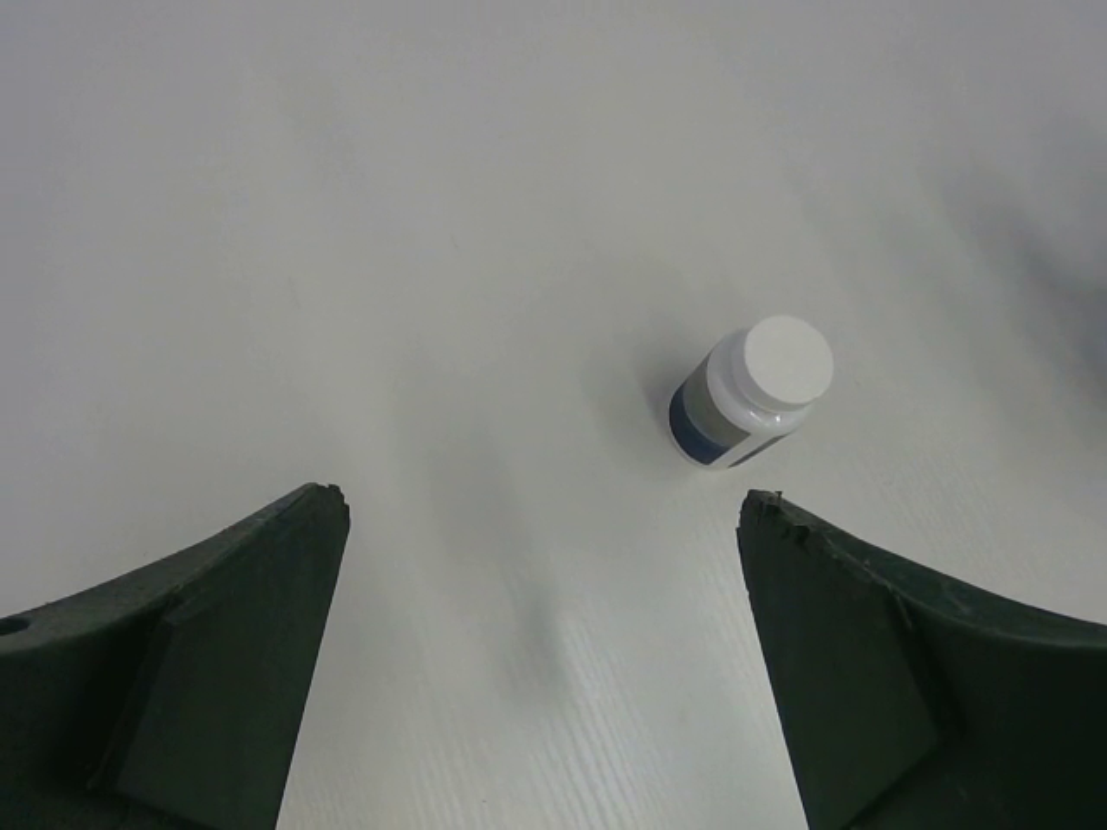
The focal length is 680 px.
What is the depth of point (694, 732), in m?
0.302
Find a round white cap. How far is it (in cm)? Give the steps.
Location: (786, 355)
Opposite edges: (744, 363), (832, 363)
Size in the image = 832 − 744 = 88 px
Real size ≈ 3.7 cm
Depth = focal length × real size ÷ size in the image = 680 × 3.7 ÷ 88 = 28.6 cm
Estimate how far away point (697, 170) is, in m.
0.399
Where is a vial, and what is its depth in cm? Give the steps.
Location: (751, 393)
Opposite edges: (711, 353), (789, 431)
Size in the image = √((789 − 711)² + (431 − 353)²) = 110 px
Real size ≈ 4.6 cm
Depth = focal length × real size ÷ size in the image = 680 × 4.6 ÷ 110 = 28.4 cm
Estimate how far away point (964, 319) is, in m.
0.394
